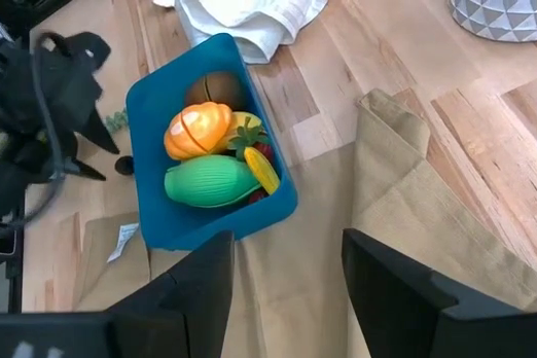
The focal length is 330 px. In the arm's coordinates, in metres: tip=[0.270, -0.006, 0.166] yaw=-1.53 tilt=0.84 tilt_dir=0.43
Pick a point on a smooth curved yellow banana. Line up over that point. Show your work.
Smooth curved yellow banana: pixel (261, 169)
Going straight down, the gripper lands at: (362, 292)
Gap right in the picture: about -0.066 m
Gap up in the picture: about 0.098 m
Picture right, in the arm's axes = (cos(yaw), sin(yaw)) = (cos(-1.53), sin(-1.53)) = (0.041, -0.999)
Picture up, in the arm's axes = (-sin(yaw), cos(yaw)) = (0.999, 0.041)
Move = gap right * picture right + gap up * picture up = -0.066 * (0.041, -0.999) + 0.098 * (0.999, 0.041) = (0.095, 0.070) m
Goal = tip + move = (0.270, -0.006) + (0.095, 0.070) = (0.365, 0.064) m
Length of the move = sqrt(0.095^2 + 0.070^2) = 0.118 m
Lined up already (within 0.02 m)? 0.118 >= 0.02, so no
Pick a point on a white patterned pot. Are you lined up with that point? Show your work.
White patterned pot: pixel (515, 21)
Going straight down, the gripper lands at: (362, 292)
Gap right in the picture: about 0.141 m
Gap up in the picture: about 0.193 m
Picture right, in the arm's axes = (cos(yaw), sin(yaw)) = (cos(-1.53), sin(-1.53)) = (0.041, -0.999)
Picture up, in the arm's axes = (-sin(yaw), cos(yaw)) = (0.999, 0.041)
Move = gap right * picture right + gap up * picture up = 0.141 * (0.041, -0.999) + 0.193 * (0.999, 0.041) = (0.199, -0.133) m
Goal = tip + move = (0.270, -0.006) + (0.199, -0.133) = (0.469, -0.139) m
Length of the move = sqrt(0.199^2 + (-0.133)^2) = 0.239 m
Lined up (within 0.02 m)? 0.239 >= 0.02, so no
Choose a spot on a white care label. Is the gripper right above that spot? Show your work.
White care label: pixel (127, 229)
Going straight down, the gripper lands at: (362, 292)
Gap right in the picture: about -0.237 m
Gap up in the picture: about 0.071 m
Picture right, in the arm's axes = (cos(yaw), sin(yaw)) = (cos(-1.53), sin(-1.53)) = (0.041, -0.999)
Picture up, in the arm's axes = (-sin(yaw), cos(yaw)) = (0.999, 0.041)
Move = gap right * picture right + gap up * picture up = -0.237 * (0.041, -0.999) + 0.071 * (0.999, 0.041) = (0.061, 0.240) m
Goal = tip + move = (0.270, -0.006) + (0.061, 0.240) = (0.331, 0.234) m
Length of the move = sqrt(0.061^2 + 0.240^2) = 0.248 m
Lined up (within 0.02 m)? 0.248 >= 0.02, so no
